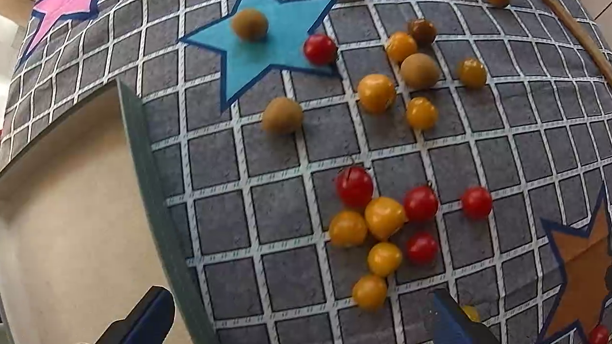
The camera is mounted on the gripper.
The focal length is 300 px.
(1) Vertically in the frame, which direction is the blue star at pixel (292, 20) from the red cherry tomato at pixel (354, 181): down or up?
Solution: up
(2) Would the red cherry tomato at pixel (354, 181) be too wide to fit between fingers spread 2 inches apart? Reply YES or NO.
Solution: NO
